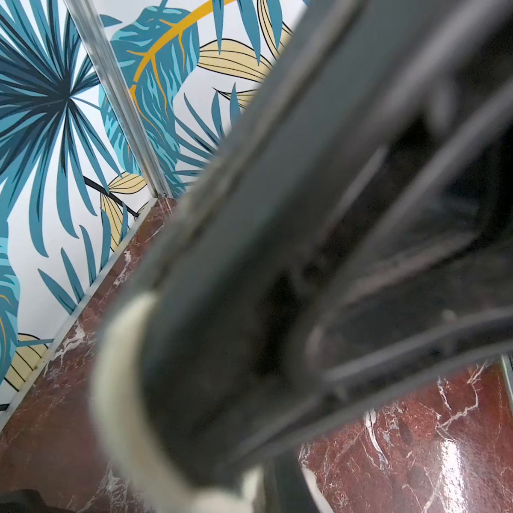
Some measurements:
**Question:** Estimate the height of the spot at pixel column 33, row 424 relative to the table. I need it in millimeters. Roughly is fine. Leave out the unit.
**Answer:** 0

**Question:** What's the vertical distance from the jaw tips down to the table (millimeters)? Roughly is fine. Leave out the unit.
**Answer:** 347

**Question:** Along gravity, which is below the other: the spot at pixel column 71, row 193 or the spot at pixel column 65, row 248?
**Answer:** spot at pixel column 65, row 248

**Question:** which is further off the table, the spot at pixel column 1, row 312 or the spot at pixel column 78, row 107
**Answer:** spot at pixel column 78, row 107

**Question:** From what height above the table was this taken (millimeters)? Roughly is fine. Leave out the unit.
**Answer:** 451

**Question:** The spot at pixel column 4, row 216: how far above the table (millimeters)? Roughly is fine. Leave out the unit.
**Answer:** 193

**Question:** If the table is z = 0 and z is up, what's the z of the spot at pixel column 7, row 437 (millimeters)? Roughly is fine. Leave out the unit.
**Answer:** 0

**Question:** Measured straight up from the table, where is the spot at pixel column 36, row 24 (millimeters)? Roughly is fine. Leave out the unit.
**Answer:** 371

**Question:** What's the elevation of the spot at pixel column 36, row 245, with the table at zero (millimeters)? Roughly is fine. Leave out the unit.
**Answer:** 126

